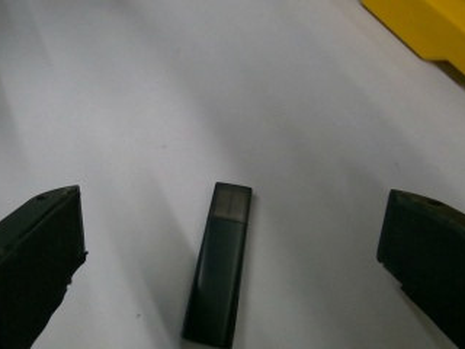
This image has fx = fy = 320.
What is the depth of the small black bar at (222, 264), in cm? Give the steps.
Real span ≈ 1.6 cm
Endpoints: (198, 260), (241, 268)
Span in pixels = √((241 - 198)² + (268 - 260)²) = 44 px
Depth = focal length · real span / span in pixels = 320 · 1.6 / 44 = 11.6 cm
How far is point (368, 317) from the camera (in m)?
0.117
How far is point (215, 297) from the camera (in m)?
0.114
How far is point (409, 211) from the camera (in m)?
0.080
